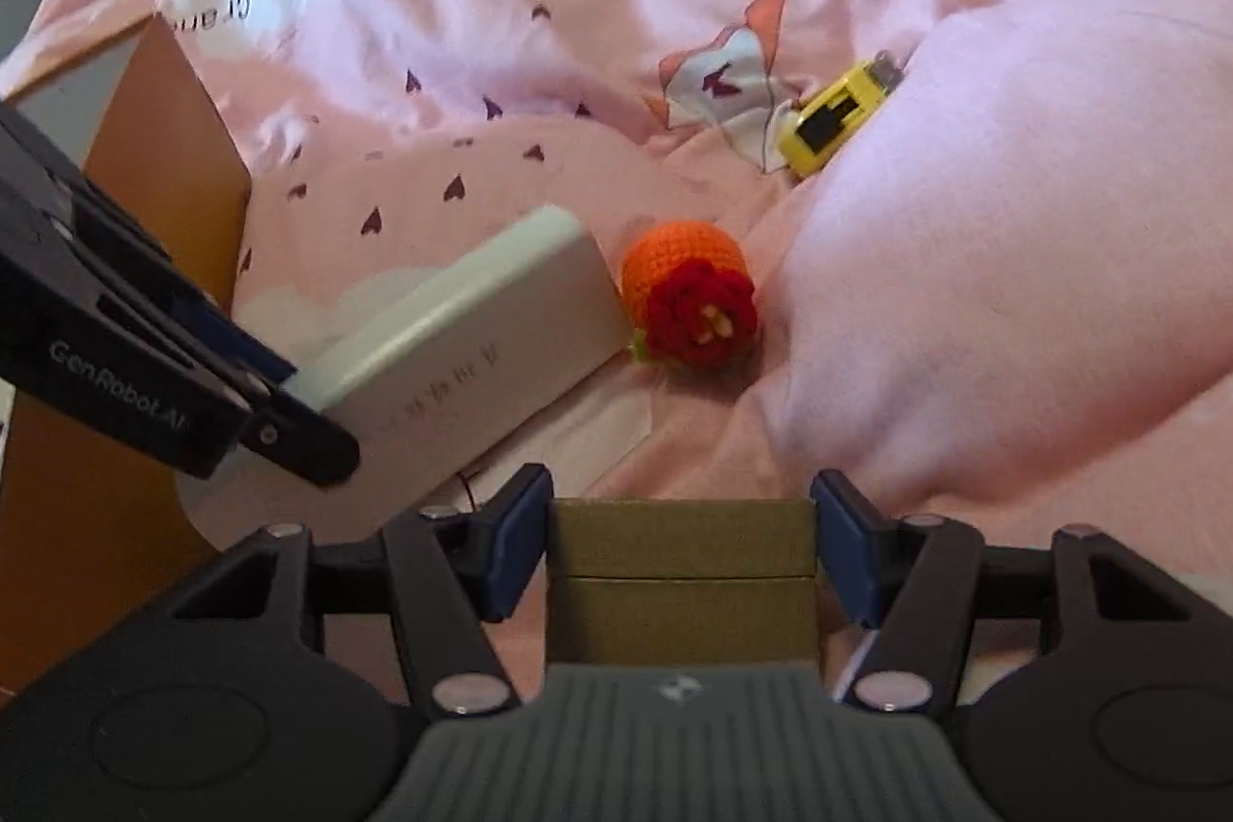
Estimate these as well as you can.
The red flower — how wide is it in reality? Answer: 3.3cm
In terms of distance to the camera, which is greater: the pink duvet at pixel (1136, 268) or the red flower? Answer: the red flower
